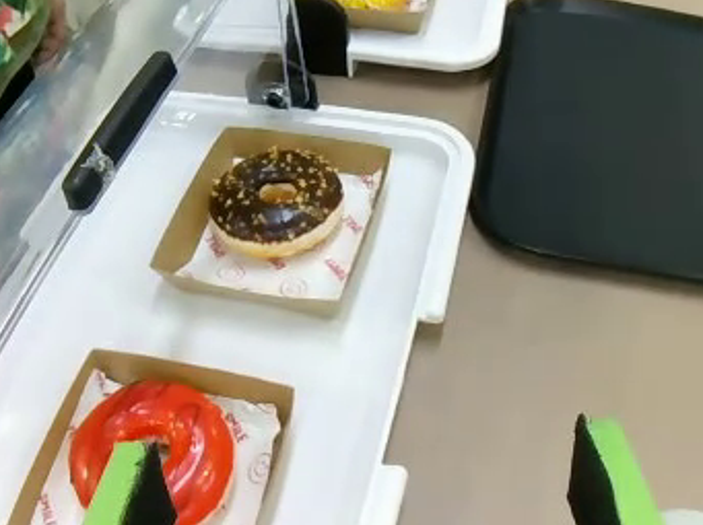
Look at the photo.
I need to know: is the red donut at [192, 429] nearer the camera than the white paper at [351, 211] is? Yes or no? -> Yes.
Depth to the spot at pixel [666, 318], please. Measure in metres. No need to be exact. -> 0.47 m.
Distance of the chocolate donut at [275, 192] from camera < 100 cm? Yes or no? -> Yes.
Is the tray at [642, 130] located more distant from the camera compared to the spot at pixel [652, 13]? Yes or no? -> No.
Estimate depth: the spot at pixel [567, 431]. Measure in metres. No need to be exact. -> 0.42 m.
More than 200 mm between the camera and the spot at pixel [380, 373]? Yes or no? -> Yes.
